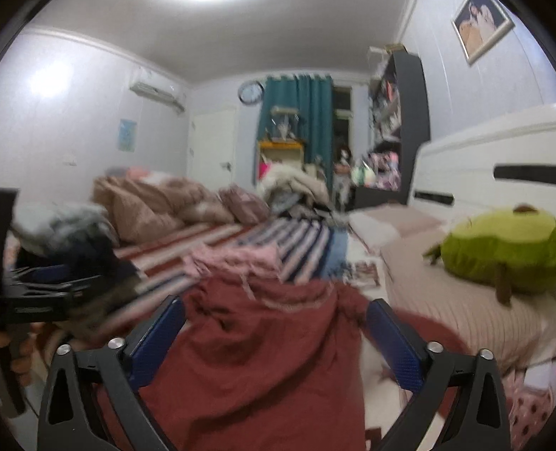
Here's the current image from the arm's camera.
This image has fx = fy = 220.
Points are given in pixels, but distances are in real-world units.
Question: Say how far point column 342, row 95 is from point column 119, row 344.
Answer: 358.4 centimeters

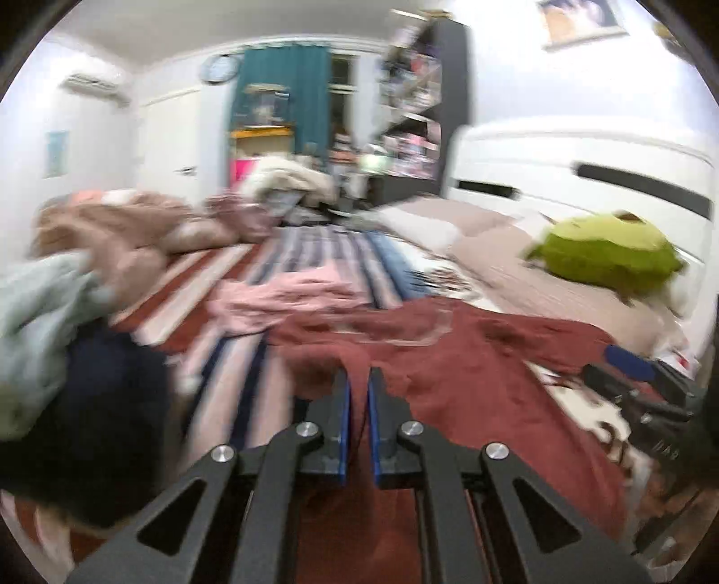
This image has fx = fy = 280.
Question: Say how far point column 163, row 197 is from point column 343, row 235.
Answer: 80.9 centimeters

